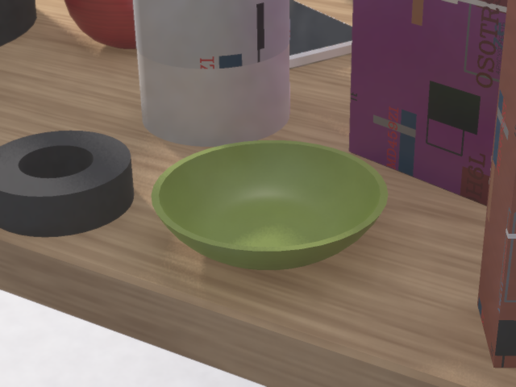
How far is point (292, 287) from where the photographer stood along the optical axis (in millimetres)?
385

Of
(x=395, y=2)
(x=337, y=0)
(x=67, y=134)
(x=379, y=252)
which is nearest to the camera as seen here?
(x=379, y=252)

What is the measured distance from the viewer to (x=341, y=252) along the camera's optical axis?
0.406 meters

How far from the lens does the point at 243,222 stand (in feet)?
1.380

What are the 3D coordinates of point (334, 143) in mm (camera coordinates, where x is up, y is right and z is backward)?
(24, 37, -496)

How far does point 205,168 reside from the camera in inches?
17.12

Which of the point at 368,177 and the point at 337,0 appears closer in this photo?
the point at 368,177

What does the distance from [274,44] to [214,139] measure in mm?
53

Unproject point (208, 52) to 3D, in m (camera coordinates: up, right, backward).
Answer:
(0.065, -0.023, -0.471)

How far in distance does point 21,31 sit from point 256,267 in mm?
329

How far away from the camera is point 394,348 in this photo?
350mm

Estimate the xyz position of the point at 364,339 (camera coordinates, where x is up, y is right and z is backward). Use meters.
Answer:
(-0.051, 0.037, -0.355)

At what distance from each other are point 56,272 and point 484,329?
17.1cm

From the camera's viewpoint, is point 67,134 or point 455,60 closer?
point 455,60

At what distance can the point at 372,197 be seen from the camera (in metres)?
0.408

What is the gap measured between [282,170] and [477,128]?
0.084 meters

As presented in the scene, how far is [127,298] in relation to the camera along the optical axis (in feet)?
1.303

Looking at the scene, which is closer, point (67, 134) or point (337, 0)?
point (67, 134)

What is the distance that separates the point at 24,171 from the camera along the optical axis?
17.60 inches

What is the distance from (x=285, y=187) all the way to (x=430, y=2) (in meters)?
0.098

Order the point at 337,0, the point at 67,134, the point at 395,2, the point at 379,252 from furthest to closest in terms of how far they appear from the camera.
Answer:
1. the point at 337,0
2. the point at 67,134
3. the point at 395,2
4. the point at 379,252

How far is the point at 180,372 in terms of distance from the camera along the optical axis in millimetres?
1775
